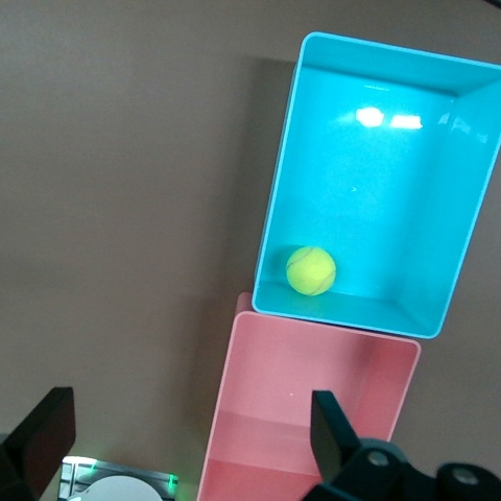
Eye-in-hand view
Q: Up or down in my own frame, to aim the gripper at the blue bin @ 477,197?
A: Up
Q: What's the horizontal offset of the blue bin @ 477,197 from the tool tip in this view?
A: 0.311 m to the right
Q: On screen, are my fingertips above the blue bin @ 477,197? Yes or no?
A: No
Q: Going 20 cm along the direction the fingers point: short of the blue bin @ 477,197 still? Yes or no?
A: Yes
